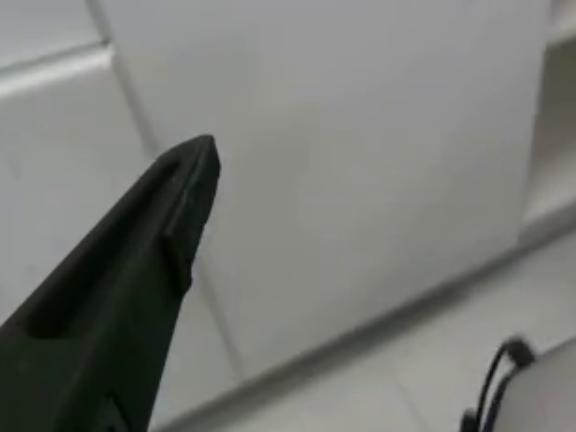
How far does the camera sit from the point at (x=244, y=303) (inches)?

24.8 in

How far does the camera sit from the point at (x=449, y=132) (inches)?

24.0 in

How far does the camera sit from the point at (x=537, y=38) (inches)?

23.0 in

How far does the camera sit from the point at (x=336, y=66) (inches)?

20.1 in

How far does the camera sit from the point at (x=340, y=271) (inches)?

26.2 in

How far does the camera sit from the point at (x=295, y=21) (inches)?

18.6 in

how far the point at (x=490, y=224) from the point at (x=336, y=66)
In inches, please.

13.1 in

